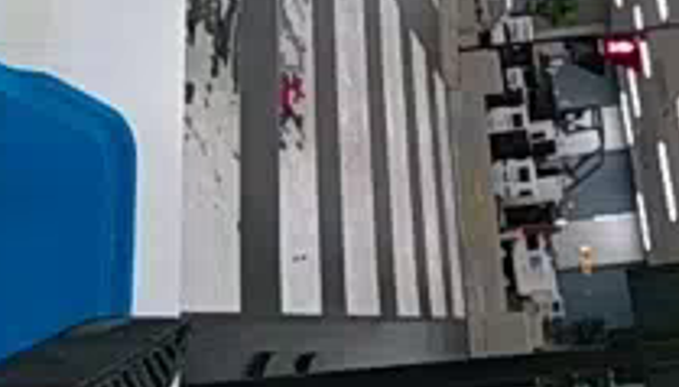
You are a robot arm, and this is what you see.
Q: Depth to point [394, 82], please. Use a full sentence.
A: Relative to the camera, point [394, 82] sits at a depth of 4722 mm.
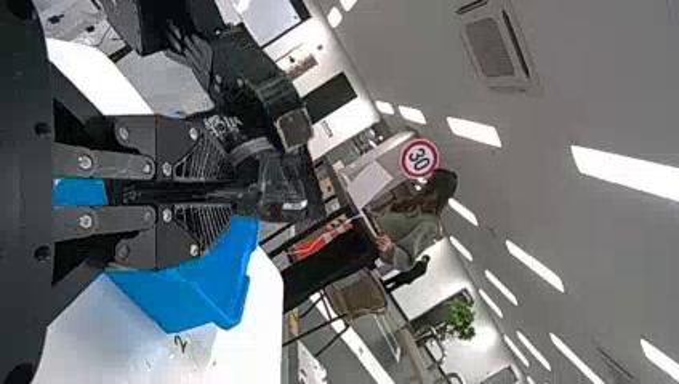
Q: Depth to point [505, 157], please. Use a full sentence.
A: Relative to the camera, point [505, 157] sits at a depth of 4262 mm.
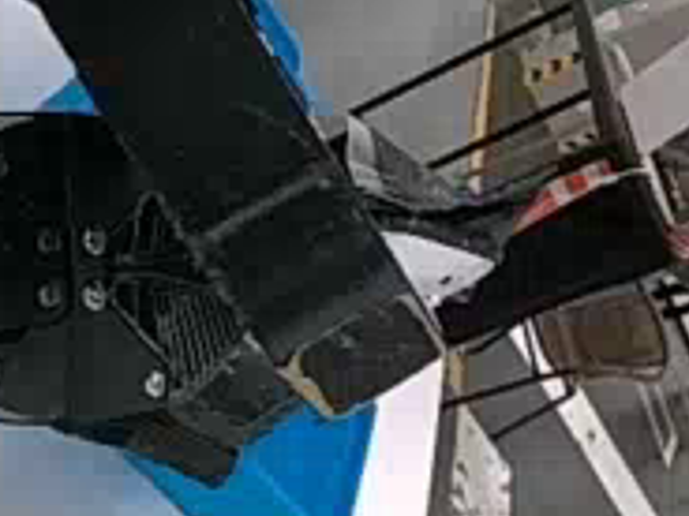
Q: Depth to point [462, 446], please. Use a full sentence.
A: Relative to the camera, point [462, 446] sits at a depth of 2714 mm.
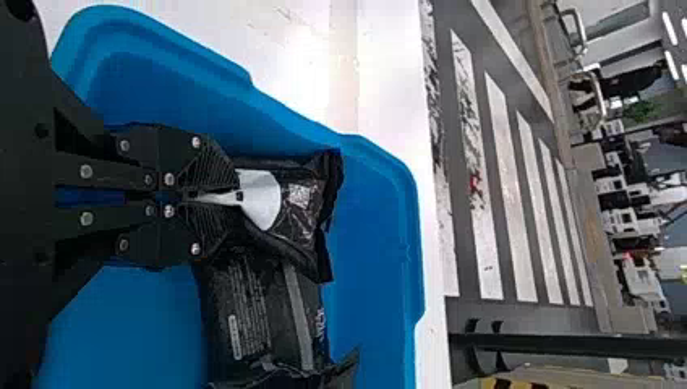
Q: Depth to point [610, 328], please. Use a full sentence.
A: Relative to the camera, point [610, 328] sits at a depth of 5163 mm.
